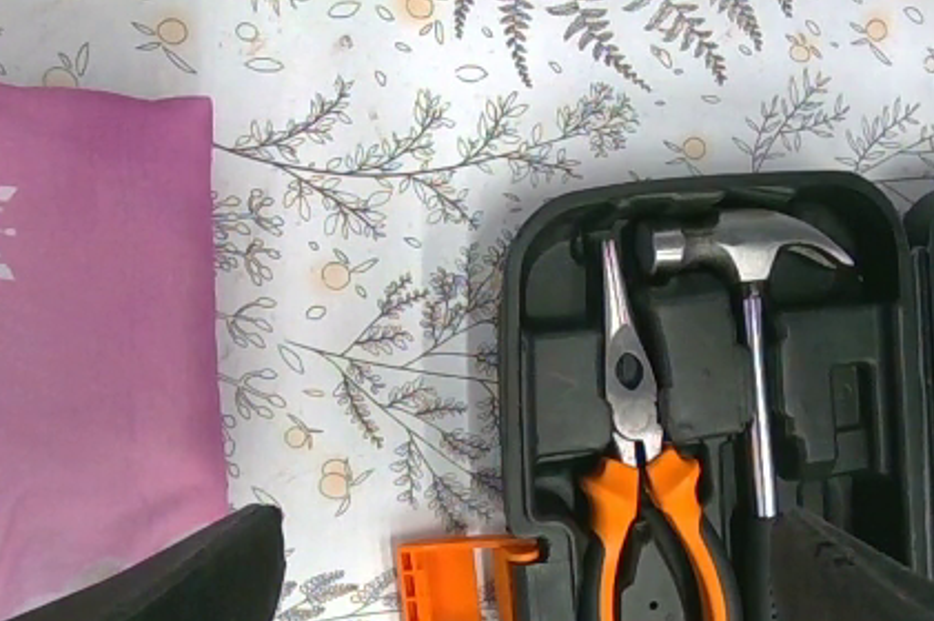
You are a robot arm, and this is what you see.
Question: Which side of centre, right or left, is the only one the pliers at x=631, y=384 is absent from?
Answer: left

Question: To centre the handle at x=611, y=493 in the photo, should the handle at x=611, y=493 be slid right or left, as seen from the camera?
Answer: left

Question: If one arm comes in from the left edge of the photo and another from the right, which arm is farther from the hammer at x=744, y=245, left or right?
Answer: left

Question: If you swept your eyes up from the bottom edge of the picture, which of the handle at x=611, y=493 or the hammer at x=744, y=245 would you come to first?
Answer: the handle

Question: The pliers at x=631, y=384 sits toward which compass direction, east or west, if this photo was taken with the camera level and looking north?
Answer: east

